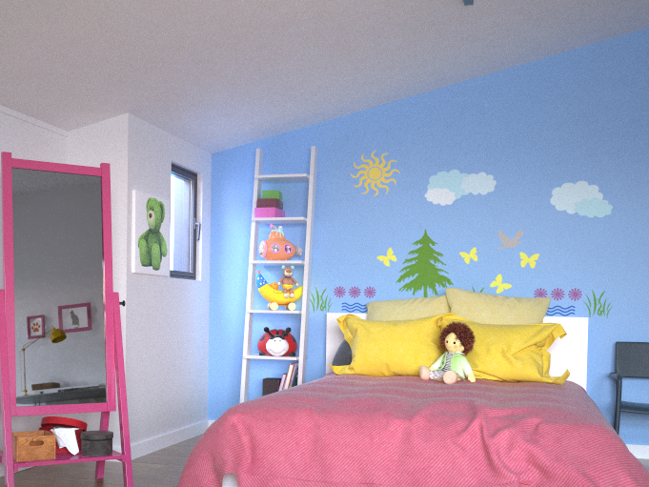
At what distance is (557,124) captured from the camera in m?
5.15

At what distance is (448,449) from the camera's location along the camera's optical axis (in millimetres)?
3013

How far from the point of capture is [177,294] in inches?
199

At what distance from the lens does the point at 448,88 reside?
532 cm

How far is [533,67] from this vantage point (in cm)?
521

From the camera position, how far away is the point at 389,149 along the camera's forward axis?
537 centimetres

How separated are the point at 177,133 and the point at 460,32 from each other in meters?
1.71

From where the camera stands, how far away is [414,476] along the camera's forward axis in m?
3.01

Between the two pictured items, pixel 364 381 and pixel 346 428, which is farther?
pixel 364 381

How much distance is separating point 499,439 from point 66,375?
1.88 meters

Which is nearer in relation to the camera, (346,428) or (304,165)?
(346,428)

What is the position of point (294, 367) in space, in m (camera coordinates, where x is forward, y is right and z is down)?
(5.05, -0.18, 0.75)

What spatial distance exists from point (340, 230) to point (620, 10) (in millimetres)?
1971

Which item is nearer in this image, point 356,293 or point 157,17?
point 157,17

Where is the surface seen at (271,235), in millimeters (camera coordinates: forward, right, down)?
(5270, -333, -45)

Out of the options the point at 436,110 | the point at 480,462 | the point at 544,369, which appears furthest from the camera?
the point at 436,110

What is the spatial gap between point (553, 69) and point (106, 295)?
2988mm

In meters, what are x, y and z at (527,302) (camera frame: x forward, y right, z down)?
(4.88, 1.15, 0.34)

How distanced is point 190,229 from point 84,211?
1636 millimetres

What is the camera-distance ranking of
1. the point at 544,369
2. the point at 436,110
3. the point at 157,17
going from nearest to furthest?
the point at 157,17 → the point at 544,369 → the point at 436,110

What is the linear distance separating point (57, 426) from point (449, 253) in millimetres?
2635

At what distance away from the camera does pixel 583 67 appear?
16.9ft

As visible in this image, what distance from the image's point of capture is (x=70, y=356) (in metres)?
3.66
